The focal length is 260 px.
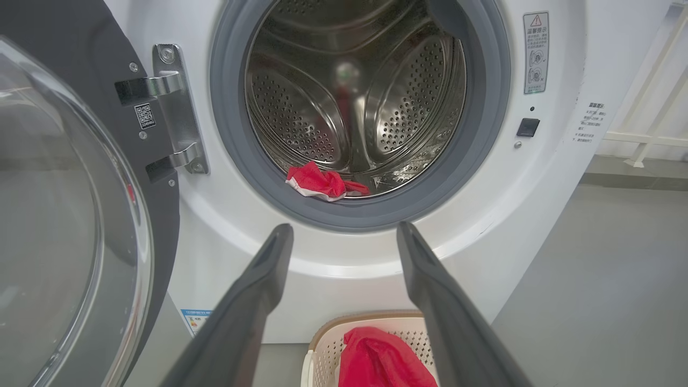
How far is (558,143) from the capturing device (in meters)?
0.308

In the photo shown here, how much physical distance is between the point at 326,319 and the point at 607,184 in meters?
1.377

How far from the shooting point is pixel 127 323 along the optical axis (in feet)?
0.619

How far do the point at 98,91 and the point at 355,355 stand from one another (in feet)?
1.463

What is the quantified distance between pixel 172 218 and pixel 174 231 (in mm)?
17

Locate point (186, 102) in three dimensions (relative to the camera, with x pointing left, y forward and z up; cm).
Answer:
(16.8, 28.1, 9.0)

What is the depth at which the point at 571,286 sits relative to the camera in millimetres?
669

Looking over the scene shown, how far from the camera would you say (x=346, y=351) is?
41.3cm

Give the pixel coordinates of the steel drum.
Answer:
(348, 107)

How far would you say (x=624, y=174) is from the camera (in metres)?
1.073

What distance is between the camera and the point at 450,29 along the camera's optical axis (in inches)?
11.10

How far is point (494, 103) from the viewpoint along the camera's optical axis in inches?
11.62

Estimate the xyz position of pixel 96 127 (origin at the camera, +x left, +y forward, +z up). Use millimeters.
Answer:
(178, 184, 43)

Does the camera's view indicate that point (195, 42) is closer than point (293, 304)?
Yes

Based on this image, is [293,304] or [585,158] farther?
[293,304]

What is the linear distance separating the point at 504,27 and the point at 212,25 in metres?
0.290

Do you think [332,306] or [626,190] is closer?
[332,306]

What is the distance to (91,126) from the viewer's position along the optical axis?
18.1cm
